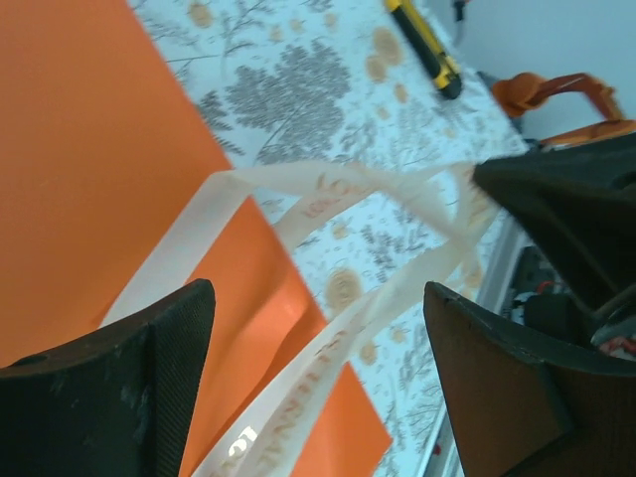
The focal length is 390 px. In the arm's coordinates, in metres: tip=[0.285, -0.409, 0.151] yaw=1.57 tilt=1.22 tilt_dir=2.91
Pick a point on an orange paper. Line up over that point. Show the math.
Orange paper: at (89, 149)
Going straight down, the gripper lands at: (230, 310)
Error right in the image ≈ -0.086 m
Error up in the image ≈ 0.078 m
Image right, in the arm's axes = (cos(yaw), sin(yaw)) = (cos(1.57), sin(1.57)) = (0.001, 1.000)
Image up, in the arm's axes = (-sin(yaw), cos(yaw)) = (-1.000, 0.001)
Move = error right × image right + error up × image up = -0.086 × (0.001, 1.000) + 0.078 × (-1.000, 0.001) = (-0.078, -0.086) m
Target = tip + move = (0.285, -0.409) + (-0.078, -0.086) = (0.207, -0.495) m
Length of the move = √((-0.078)² + (-0.086)²) = 0.116 m
Already lined up (within 0.02 m)? 0.116 ≥ 0.02, so no
